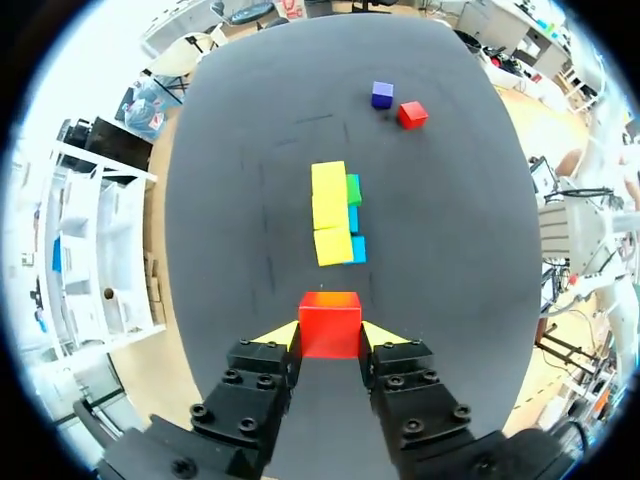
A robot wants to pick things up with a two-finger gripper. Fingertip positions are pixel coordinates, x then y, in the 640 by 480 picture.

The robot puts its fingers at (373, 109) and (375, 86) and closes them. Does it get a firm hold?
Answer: Yes

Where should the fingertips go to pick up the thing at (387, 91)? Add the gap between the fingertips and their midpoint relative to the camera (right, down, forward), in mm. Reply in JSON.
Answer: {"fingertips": [[365, 95], [397, 101]], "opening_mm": 50, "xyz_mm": [81, -227, 263]}

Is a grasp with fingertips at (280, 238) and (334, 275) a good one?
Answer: No

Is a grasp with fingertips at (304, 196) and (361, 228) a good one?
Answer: Yes

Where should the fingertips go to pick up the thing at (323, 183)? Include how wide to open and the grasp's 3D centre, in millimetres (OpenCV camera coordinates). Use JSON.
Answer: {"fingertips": [[307, 218], [359, 214]], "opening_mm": 53, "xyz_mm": [4, -28, 212]}

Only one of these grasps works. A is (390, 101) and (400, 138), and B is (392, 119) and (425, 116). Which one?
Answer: B

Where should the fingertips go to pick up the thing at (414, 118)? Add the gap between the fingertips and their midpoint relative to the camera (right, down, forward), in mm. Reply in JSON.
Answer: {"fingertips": [[397, 103], [420, 139]], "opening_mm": 73, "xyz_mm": [117, -184, 257]}

